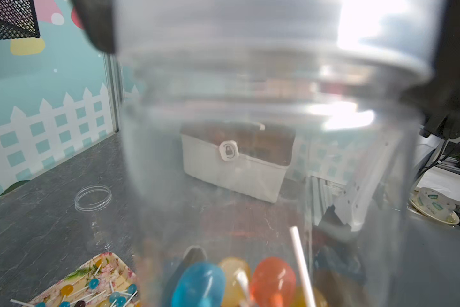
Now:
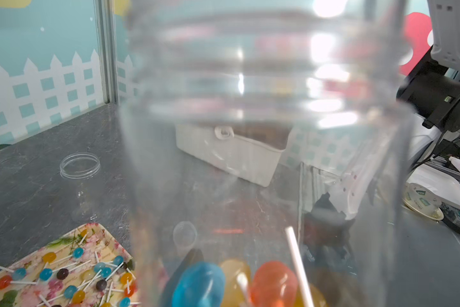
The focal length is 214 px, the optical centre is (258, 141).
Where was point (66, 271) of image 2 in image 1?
[83, 302]
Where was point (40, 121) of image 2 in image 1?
[55, 155]
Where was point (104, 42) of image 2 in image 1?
[111, 75]
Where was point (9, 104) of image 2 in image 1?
[26, 142]
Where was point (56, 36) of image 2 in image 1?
[68, 75]
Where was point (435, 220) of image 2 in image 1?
[451, 225]
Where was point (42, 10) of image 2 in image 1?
[54, 54]
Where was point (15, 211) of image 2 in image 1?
[34, 246]
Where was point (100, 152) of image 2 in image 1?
[111, 181]
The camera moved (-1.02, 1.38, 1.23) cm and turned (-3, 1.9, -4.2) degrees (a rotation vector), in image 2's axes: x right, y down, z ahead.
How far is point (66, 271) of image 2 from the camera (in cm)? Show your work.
Same point in image 1: (83, 302)
Lens distortion: small, but non-square pixels can throw off triangulation
Depth by eye ~ 32.9 cm
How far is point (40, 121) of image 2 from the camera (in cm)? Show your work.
Same point in image 1: (55, 155)
Lens distortion: small
Without the rotation = (55, 155) rotated by (3, -1.9, 4.2) degrees = (41, 128)
Disparity in y = 128 - 121 = 7 px, too small to triangulate
Depth by eye ~ 59.2 cm
